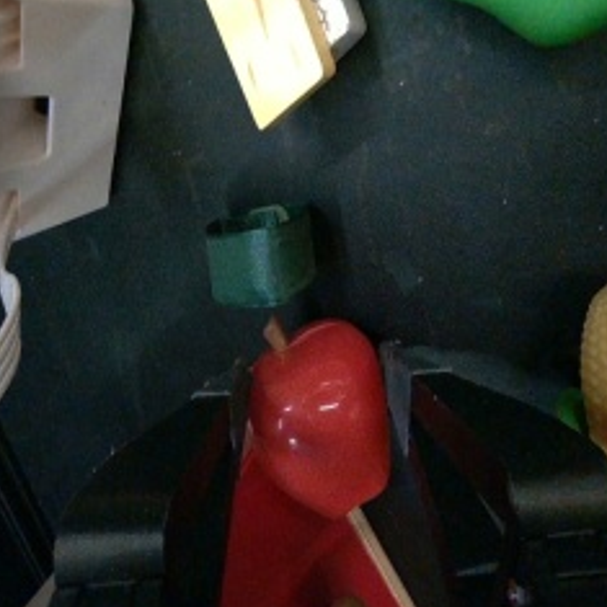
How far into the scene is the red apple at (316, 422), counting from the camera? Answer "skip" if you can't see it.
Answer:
approx. 12.9 centimeters
